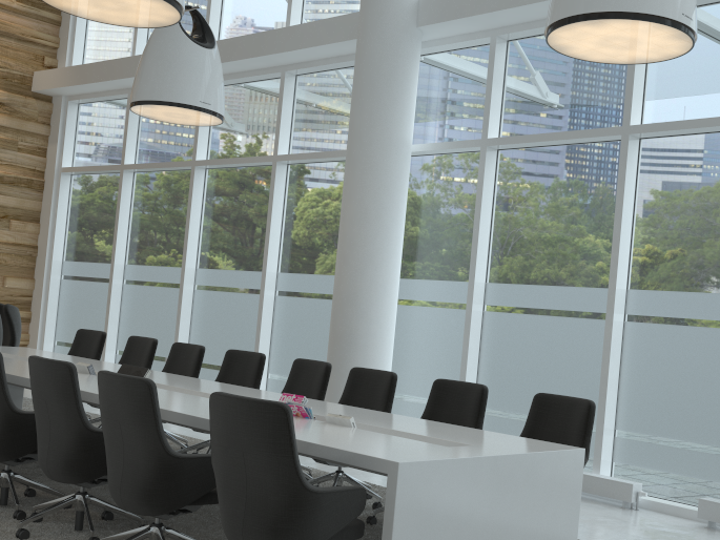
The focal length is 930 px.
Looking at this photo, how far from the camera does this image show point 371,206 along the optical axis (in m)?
9.17

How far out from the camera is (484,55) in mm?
9445

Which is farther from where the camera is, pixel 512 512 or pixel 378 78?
pixel 378 78

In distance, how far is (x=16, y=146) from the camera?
14.3m

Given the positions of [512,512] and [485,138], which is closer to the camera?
[512,512]

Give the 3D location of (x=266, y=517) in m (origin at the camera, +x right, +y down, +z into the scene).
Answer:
(-0.38, 1.01, 3.81)

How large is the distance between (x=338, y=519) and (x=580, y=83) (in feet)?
19.1

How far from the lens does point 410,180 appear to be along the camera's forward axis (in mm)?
9994

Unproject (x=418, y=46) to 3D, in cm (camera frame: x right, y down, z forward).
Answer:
(60, -225, 946)

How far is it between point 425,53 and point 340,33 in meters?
0.97

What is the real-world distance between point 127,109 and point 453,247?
622 centimetres

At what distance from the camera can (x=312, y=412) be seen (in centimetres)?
529

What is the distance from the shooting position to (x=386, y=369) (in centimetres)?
923

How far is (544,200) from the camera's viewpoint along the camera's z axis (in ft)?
28.5

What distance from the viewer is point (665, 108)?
25.8 feet

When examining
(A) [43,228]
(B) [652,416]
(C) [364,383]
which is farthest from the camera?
(A) [43,228]

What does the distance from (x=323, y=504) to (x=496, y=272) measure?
18.1 ft

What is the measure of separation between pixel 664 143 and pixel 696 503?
119 inches

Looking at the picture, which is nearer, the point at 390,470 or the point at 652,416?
the point at 390,470

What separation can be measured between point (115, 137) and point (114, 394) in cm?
1012

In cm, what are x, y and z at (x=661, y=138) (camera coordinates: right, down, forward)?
(258, -113, 785)

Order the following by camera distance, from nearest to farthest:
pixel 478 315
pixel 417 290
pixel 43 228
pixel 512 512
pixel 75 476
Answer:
pixel 512 512 → pixel 75 476 → pixel 478 315 → pixel 417 290 → pixel 43 228

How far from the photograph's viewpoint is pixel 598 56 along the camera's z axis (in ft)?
18.8
